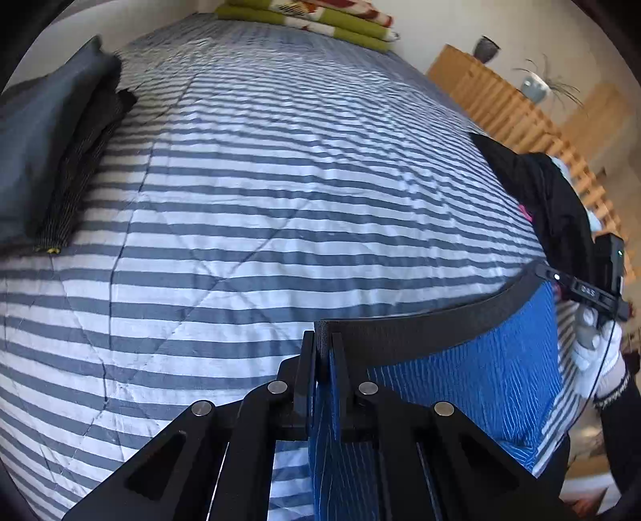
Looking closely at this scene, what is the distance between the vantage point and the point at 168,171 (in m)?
0.15

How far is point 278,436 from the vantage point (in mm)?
60

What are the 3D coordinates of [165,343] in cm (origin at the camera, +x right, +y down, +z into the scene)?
(-8.3, 4.0, 10.7)

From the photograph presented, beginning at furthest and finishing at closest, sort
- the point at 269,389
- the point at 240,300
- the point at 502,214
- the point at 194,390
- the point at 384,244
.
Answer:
the point at 502,214, the point at 384,244, the point at 240,300, the point at 194,390, the point at 269,389

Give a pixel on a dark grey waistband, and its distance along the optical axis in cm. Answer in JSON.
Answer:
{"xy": [421, 332], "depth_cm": 15.5}

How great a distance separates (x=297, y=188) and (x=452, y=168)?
27.9 centimetres

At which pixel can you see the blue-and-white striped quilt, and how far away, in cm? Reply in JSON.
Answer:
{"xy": [280, 180], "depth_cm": 18.4}

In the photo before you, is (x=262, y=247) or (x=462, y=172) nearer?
(x=262, y=247)

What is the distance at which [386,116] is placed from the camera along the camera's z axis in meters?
0.32

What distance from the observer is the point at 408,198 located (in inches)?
9.17

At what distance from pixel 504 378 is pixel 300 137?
0.30 m

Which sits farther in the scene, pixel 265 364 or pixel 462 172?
pixel 462 172

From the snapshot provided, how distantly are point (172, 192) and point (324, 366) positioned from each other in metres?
0.15

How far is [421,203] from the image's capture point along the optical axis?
0.780 ft

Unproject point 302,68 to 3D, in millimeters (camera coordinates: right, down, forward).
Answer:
(-33, -356, 328)

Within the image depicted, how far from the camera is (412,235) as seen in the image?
0.21 metres

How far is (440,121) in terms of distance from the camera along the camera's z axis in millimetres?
444

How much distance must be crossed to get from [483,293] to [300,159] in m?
0.23

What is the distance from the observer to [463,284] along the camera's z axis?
0.21 meters
